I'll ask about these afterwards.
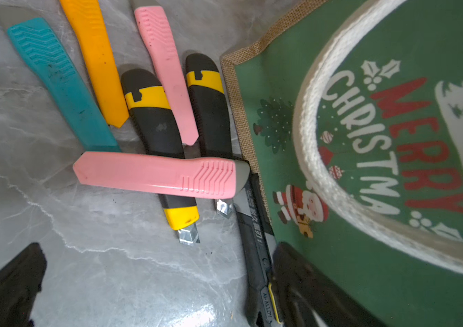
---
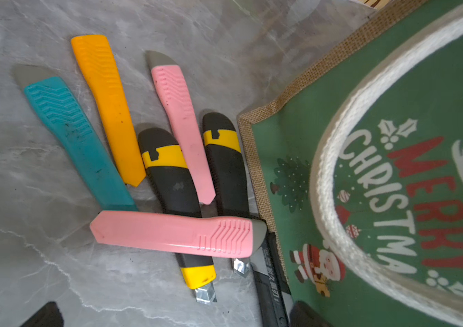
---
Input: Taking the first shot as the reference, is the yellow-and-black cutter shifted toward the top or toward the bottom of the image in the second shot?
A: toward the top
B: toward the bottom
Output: B: toward the bottom
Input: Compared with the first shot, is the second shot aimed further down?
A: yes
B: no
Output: B: no
